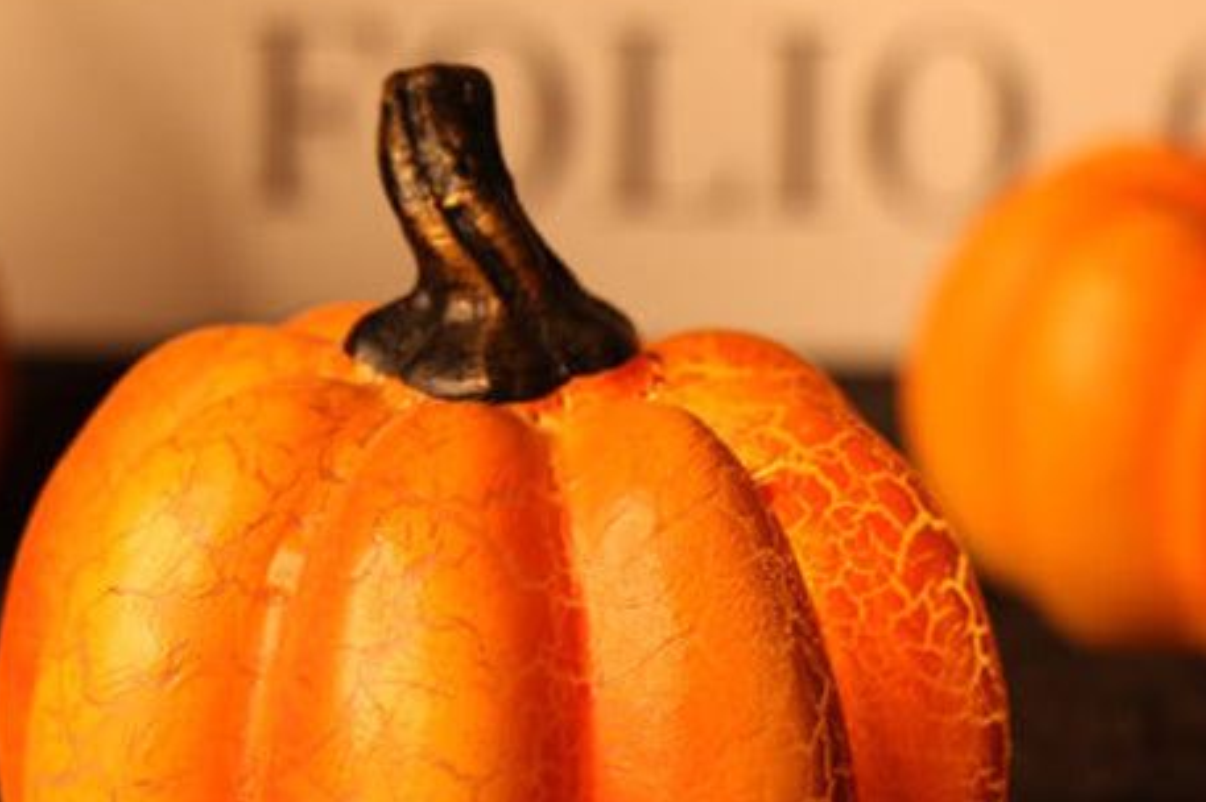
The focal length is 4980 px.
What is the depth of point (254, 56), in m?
0.407
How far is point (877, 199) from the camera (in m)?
0.408
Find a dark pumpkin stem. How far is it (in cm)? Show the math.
Location: (473, 259)
Opposite edges: (405, 69), (526, 397)
Size in the image = sqrt((526 - 405)^2 + (397 - 69)^2) = 350 px
Real size: about 1.9 cm
Depth = focal length * real size / size in the image = 4980 * 1.9 / 350 = 27.0 cm
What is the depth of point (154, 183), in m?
0.410
